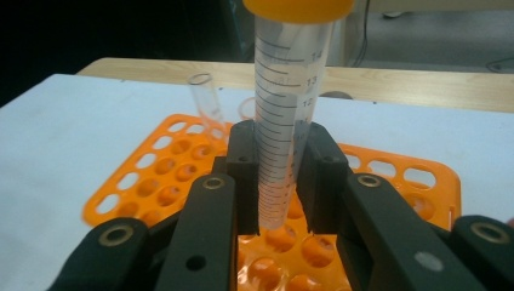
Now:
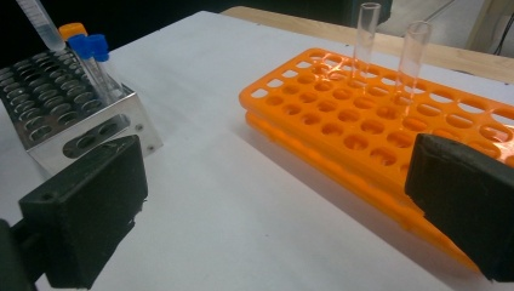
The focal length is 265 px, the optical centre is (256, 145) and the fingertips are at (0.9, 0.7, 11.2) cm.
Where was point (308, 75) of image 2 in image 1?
[169, 159]
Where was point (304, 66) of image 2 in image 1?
[163, 144]
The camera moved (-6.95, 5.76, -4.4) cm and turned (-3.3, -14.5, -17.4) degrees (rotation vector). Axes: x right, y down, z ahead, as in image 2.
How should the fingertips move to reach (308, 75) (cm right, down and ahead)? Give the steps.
In image 1: (169, 159)
Lens distortion: small
With the camera's turn undone = (169, 159) rotated by (3.3, 14.5, 17.4) degrees = (240, 128)
Parallax in x = 240 - 308 = -68 px
Pixels from centre = 240 - 256 = -16 px
Depth = (focal length × move right - pixels from centre × move ahead) / parallax = (265 × (-6.95) - (-16) × (-4.4)) / (-68) = (-1841.75 - 70.4) / (-68) = -1912.15 / (-68) = 28.1 cm
Right of the camera = (x - centre x) × depth / focal length = (308 - 256) × 28.1 / 265 = 5.5 cm
Down from the camera = (y - centre y) × depth / focal length = (75 - 145) × 28.1 / 265 = -7.4 cm
From the fingertips = (right, down, depth) - fingertips = (5.5, -7.4, 28.1) - (0.9, 0.7, 11.2) = (4.6, -8.1, 16.9) cm
Between the fingers? no
